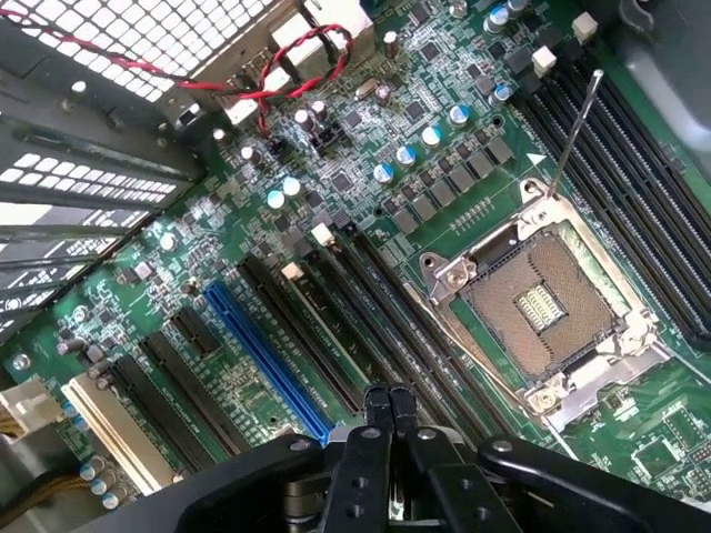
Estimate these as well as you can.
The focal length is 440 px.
<question>Do you know how wide the empty processor socket located at [544, 305] is?</question>
<answer>1.9 inches.</answer>
<question>Camera distance of the empty processor socket located at [544, 305]?</question>
<answer>7.9 inches.</answer>
